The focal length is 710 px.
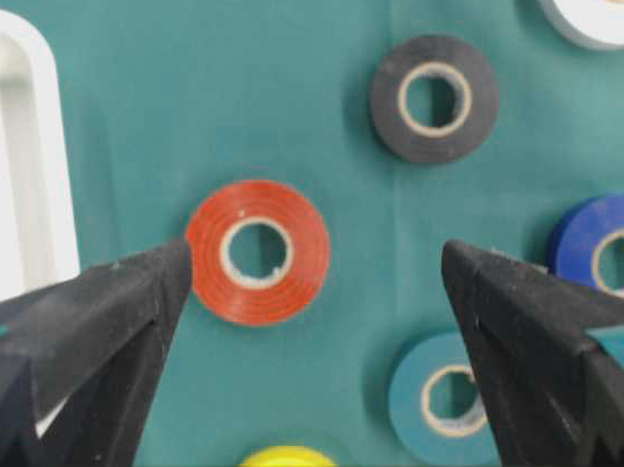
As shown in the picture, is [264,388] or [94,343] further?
[264,388]

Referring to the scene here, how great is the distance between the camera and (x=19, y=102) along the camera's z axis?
0.371 m

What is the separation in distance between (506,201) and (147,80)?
0.205 m

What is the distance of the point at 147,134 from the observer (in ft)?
1.235

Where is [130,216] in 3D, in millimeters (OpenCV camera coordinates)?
(-97, -9, 378)

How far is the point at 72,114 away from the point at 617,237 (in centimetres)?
30.2

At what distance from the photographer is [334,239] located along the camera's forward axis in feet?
1.257

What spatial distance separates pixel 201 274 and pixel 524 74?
0.204 m

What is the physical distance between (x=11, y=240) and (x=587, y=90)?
321mm

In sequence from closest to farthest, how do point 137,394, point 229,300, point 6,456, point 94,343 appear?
point 6,456 → point 94,343 → point 137,394 → point 229,300

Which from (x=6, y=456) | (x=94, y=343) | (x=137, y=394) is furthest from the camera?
(x=137, y=394)

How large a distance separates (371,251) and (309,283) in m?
0.042

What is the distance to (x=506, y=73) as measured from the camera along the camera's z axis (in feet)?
1.256

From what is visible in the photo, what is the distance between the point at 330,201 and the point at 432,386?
0.379ft

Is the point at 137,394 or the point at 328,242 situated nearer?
the point at 137,394

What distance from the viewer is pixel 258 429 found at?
0.386 meters

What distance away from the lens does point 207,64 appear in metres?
0.376

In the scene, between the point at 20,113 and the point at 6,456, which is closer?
the point at 6,456

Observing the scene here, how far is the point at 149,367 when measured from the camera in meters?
0.138

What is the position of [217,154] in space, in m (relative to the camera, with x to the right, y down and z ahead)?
(-0.051, -0.042, 0.379)

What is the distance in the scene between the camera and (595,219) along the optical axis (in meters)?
0.370

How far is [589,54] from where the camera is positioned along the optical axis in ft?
1.260

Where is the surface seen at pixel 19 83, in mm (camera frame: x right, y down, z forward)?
(-154, -79, 369)
